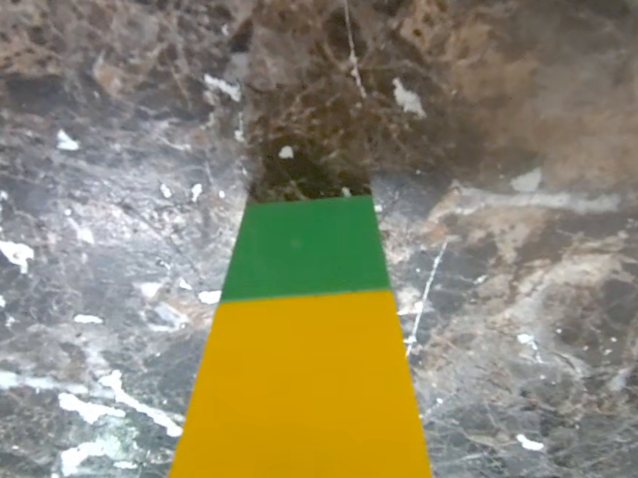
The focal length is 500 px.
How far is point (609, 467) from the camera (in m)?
0.165
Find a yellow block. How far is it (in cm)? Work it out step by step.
Pixel: (316, 400)
Endpoints: (188, 410), (414, 397)
Apparent size = √((414 − 188)² + (410 − 397)²) = 226 px
True size ≈ 3.3 cm
Distance from the camera = focal length × true size / apparent size = 500 × 3.3 / 226 = 7.3 cm
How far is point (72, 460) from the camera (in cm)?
16.6
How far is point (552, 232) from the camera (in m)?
0.127
